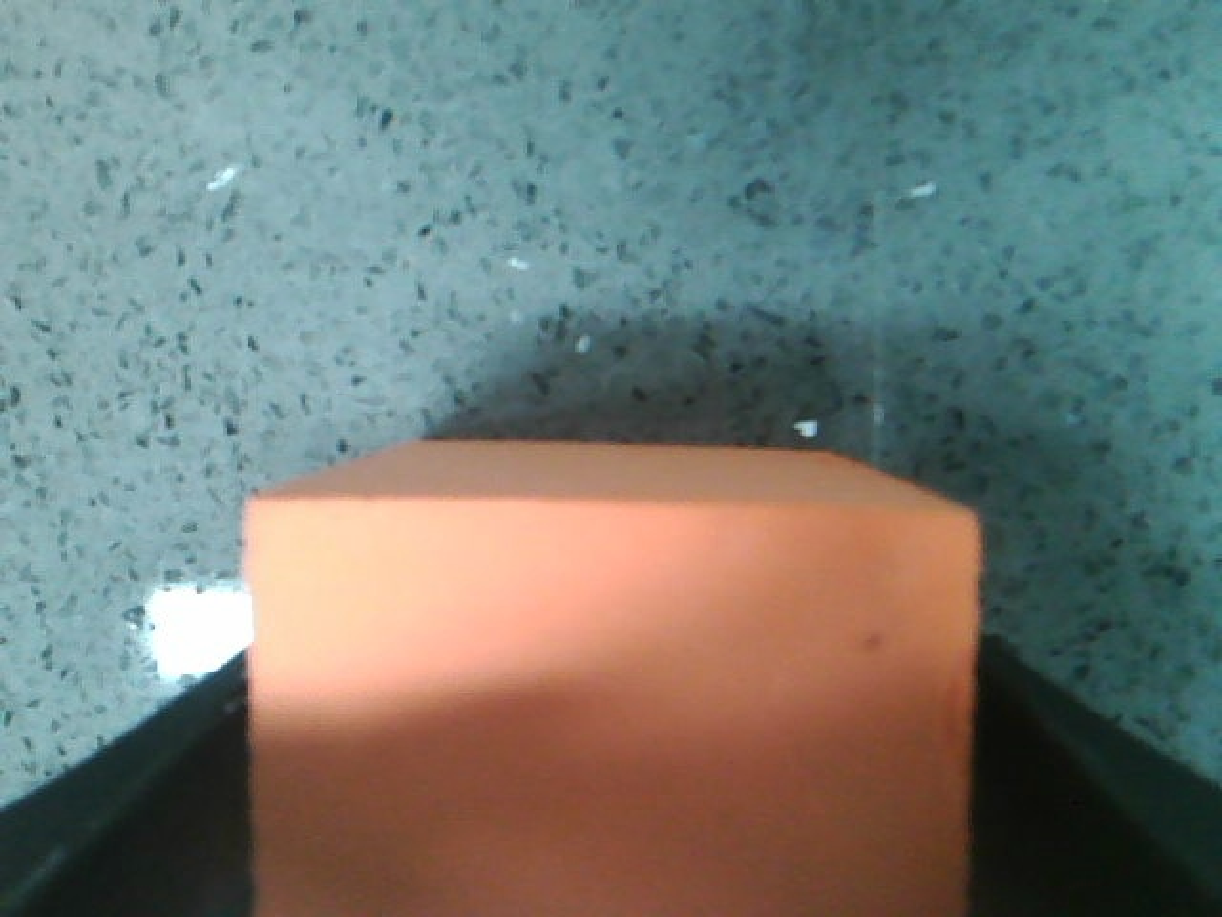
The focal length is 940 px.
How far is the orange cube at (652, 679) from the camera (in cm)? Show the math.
True size ≈ 6.0 cm
Edge pixels: (251, 679), (974, 679)
Size in pixels = 974 − 251 = 723 px
Distance = focal length × true size / size in pixels = 940 × 6.0 / 723 = 7.8 cm
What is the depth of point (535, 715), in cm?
7.8
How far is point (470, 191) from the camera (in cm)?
13.5
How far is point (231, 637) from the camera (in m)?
0.139
